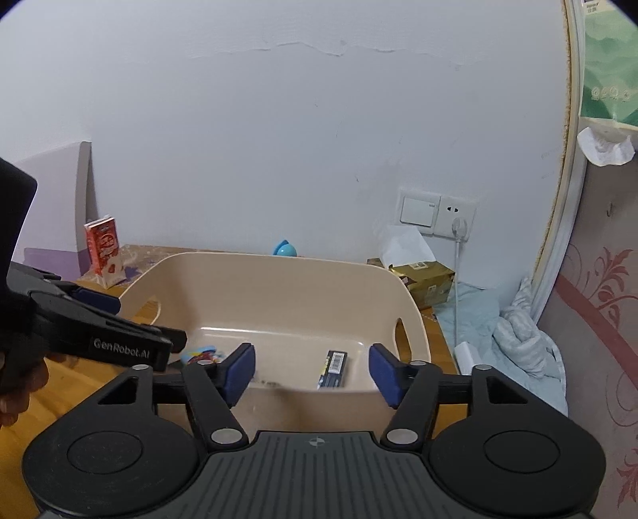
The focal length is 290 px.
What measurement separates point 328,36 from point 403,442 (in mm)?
635

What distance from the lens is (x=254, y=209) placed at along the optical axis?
0.622 m

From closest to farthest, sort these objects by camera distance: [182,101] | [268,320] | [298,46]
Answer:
1. [268,320]
2. [298,46]
3. [182,101]

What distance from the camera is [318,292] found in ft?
1.253

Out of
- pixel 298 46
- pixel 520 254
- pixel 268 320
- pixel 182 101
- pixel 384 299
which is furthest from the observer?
pixel 520 254

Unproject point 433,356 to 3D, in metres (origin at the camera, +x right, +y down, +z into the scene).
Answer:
(0.168, 0.108, 0.395)

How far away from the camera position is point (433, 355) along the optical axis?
39.8 cm

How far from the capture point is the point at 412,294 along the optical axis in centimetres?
46.7

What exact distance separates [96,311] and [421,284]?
0.444m

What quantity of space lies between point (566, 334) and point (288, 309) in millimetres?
611

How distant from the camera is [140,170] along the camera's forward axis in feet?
1.952

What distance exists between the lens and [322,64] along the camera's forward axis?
0.465 meters

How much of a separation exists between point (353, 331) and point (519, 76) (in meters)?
0.632

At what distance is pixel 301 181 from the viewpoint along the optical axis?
0.585 m

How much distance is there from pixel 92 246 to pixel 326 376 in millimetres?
478

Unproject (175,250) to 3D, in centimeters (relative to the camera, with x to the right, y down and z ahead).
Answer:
(-33.5, -7.3, 65.1)

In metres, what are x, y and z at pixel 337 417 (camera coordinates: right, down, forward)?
(0.016, 0.103, 0.207)

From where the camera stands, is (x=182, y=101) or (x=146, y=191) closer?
(x=182, y=101)

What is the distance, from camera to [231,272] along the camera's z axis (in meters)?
0.376

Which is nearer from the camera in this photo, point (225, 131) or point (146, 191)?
point (225, 131)

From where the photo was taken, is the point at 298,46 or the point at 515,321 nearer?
the point at 298,46

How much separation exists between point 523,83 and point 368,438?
72.1 centimetres

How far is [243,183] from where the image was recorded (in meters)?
0.597
